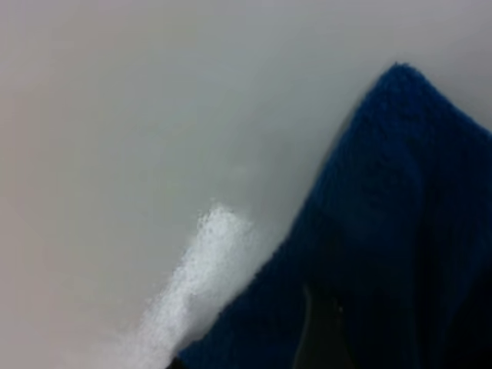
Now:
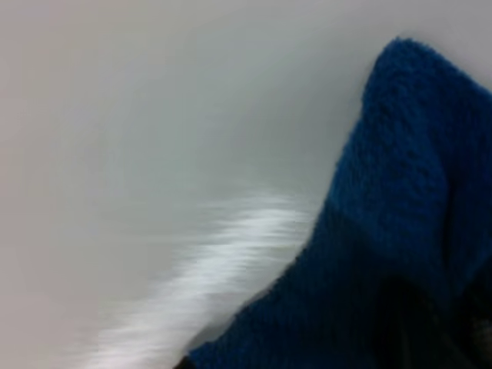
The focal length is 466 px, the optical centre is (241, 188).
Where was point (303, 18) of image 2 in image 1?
out of view
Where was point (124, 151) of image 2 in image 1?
out of view
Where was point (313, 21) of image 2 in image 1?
out of view
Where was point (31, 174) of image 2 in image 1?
out of view
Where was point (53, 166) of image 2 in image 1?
out of view
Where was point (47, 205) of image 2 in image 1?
out of view
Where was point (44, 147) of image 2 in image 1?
out of view
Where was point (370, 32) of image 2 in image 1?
out of view
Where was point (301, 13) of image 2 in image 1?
out of view
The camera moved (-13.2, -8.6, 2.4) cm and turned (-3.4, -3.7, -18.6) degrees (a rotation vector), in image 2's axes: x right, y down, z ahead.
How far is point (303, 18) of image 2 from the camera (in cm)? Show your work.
In image 1: out of view, so can't triangulate
Estimated depth ~ 12.5 cm
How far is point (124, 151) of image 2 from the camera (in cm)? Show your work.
In image 1: out of view, so can't triangulate
Estimated depth ~ 12.9 cm
